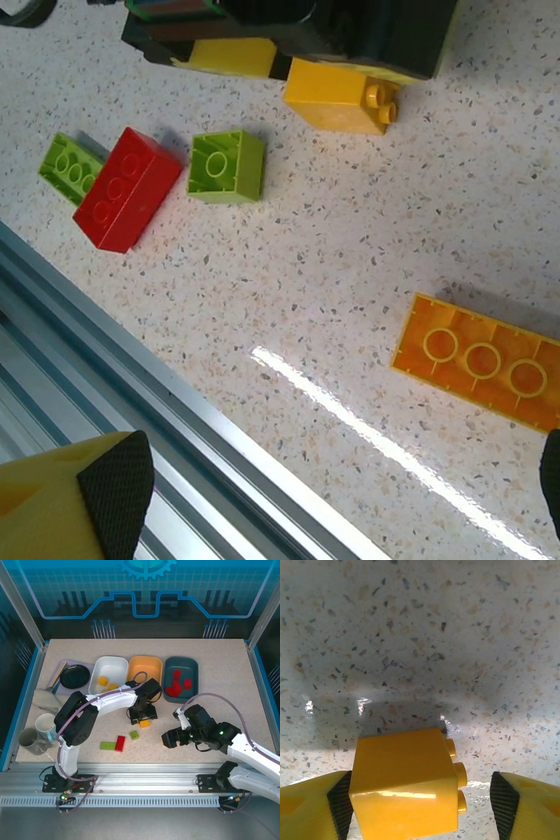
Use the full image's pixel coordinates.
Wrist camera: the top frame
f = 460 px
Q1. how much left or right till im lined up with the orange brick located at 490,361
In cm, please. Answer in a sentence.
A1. Measured left/right from the fingertips, the orange brick located at 490,361 sits 5.3 centimetres to the right.

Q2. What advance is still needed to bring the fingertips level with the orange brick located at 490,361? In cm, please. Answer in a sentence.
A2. Only counting the approach direction, the orange brick located at 490,361 is forward of the fingertip plane by 6.7 centimetres.

